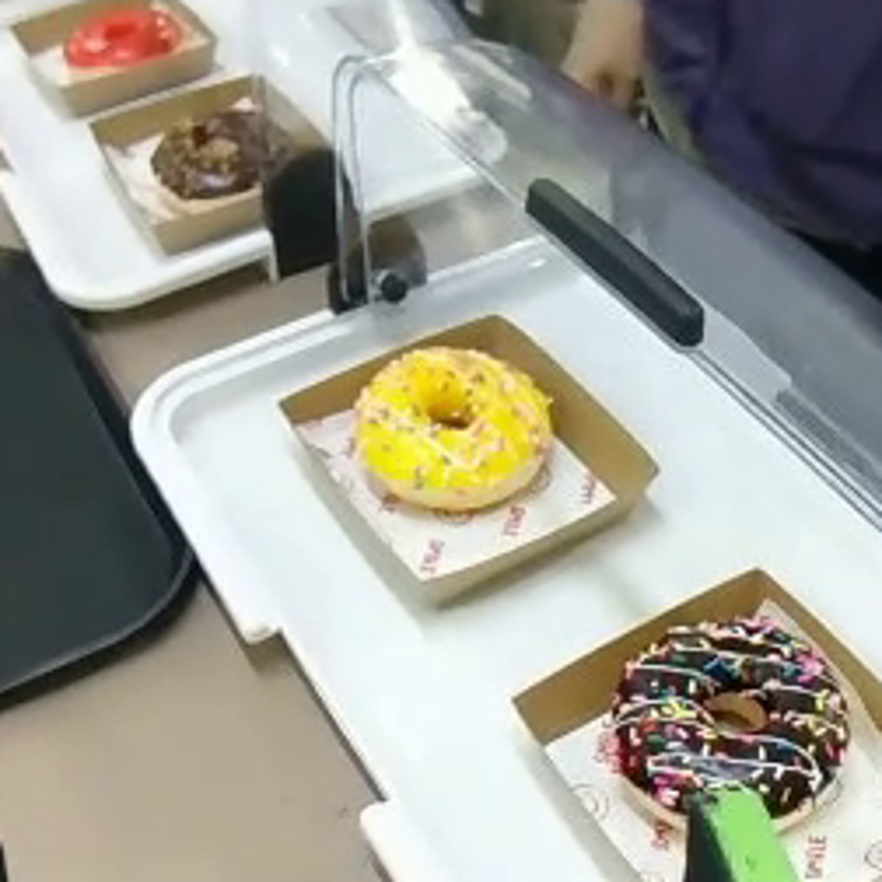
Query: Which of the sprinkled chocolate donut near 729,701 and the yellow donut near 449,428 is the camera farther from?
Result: The yellow donut
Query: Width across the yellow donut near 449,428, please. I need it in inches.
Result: Approximately 3.5 in
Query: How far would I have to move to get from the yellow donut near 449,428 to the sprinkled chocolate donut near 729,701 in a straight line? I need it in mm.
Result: Approximately 192 mm
